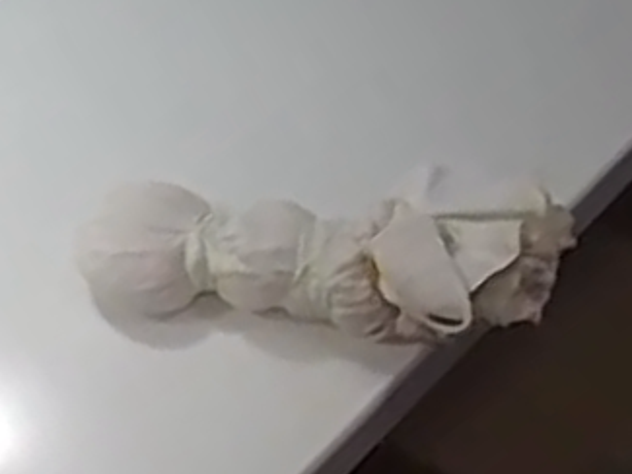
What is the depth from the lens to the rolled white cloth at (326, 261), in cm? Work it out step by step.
Edges: (78, 258), (558, 270)
Real size across the view: about 16.5 cm
Apparent size = sqrt((558 - 78)^2 + (270 - 258)^2) = 480 px
Focal length: about 1280 px
Depth = focal length * real size / apparent size = 1280 * 16.5 / 480 = 44.0 cm
